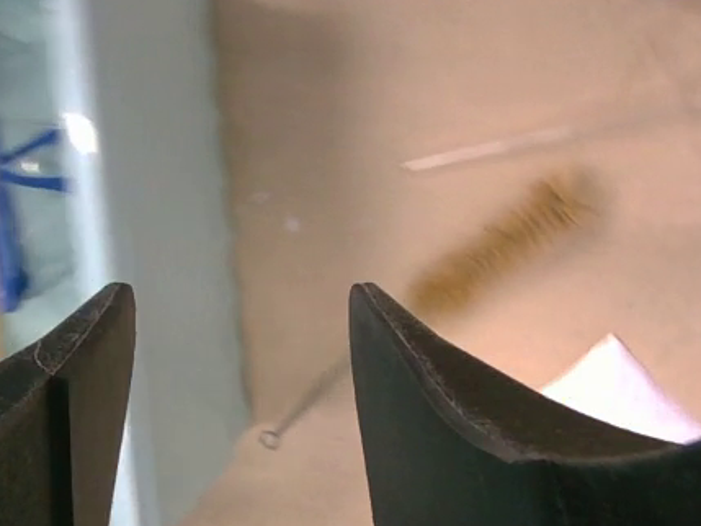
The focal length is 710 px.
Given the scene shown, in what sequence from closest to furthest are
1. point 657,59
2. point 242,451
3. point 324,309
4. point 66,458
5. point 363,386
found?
1. point 66,458
2. point 363,386
3. point 657,59
4. point 324,309
5. point 242,451

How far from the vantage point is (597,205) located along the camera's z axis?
0.313 m

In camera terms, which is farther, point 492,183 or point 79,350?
point 492,183

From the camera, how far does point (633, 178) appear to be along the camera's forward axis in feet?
1.011

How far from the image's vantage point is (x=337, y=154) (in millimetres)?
340

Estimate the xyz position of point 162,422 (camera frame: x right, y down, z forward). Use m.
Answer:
(-0.069, 0.058, 0.254)

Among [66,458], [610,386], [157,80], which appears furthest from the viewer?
[610,386]

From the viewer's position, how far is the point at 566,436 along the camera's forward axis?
7.5 cm

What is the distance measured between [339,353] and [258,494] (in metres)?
0.092

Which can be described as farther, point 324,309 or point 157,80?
point 324,309

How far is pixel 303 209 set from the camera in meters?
0.348

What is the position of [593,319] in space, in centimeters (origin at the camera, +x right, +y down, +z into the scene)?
(10.2, 2.3, 32.1)

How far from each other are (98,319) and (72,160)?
11.7 cm

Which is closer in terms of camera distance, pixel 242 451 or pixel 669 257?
pixel 669 257

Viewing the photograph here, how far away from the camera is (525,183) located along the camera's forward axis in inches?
12.58

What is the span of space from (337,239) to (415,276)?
0.135 feet

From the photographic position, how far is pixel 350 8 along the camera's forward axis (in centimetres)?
32.7

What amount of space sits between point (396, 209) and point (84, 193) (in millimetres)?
161

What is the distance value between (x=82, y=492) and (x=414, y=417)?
0.048 m

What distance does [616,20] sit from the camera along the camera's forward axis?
11.80 inches

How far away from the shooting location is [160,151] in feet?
0.872

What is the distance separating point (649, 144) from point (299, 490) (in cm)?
23.2

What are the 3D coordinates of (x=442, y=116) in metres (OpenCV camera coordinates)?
(0.040, -0.066, 0.324)
